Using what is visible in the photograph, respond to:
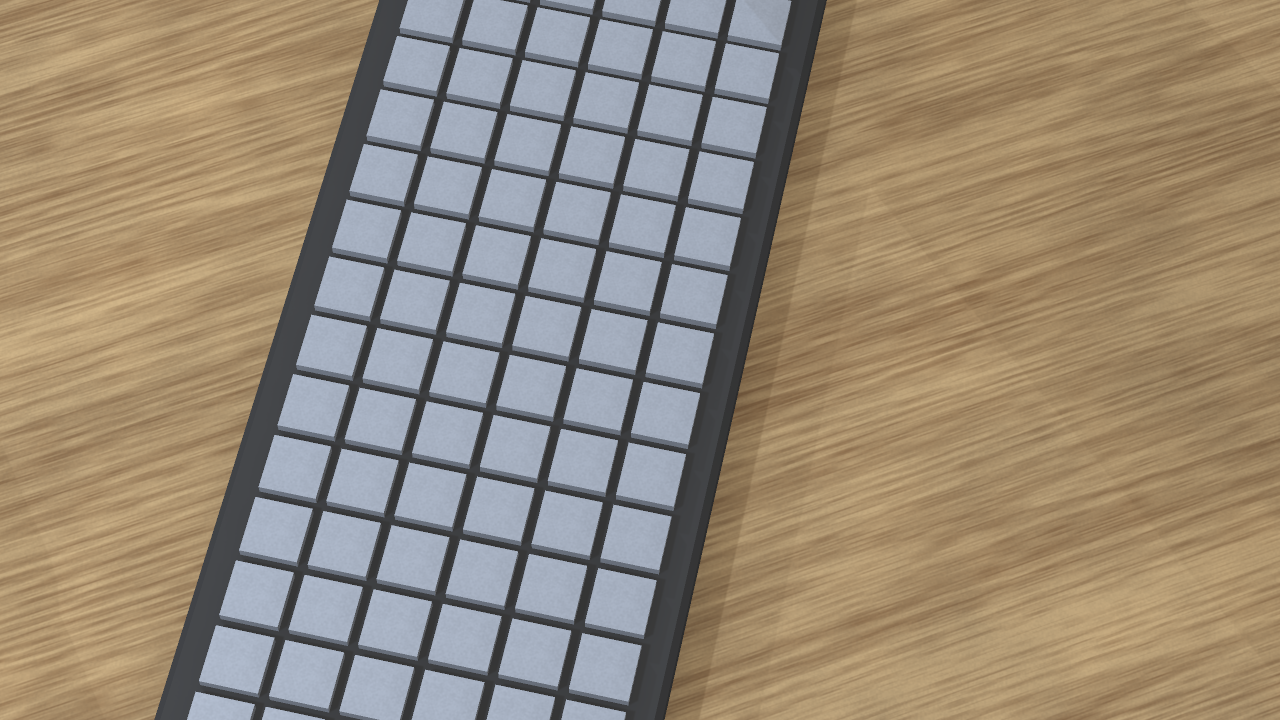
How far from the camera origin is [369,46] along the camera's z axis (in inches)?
32.37

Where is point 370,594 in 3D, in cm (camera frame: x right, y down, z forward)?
(-7.2, 6.3, 74.4)

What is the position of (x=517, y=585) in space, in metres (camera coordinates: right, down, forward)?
(-0.033, 0.060, 0.746)

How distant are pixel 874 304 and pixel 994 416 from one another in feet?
0.16

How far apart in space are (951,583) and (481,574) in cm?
12.9

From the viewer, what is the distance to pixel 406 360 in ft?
2.53

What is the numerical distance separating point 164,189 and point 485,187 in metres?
0.10

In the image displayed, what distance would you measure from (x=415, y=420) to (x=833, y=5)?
7.52 inches

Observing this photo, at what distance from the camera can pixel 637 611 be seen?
2.427 feet

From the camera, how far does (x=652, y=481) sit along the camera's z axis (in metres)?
0.76

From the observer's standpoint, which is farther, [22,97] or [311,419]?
[22,97]

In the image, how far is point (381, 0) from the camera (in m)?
0.83

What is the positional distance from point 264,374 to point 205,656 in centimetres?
8.4

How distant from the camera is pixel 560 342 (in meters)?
0.78

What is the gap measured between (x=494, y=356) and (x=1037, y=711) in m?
0.18

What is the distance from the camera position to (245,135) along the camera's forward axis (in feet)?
2.70

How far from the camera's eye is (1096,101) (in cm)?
83.3

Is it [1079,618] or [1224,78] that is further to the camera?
[1224,78]

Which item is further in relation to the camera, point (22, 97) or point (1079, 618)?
point (22, 97)

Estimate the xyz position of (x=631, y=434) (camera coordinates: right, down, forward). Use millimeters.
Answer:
(-2, 20, 764)

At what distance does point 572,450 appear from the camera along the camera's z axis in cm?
76.1
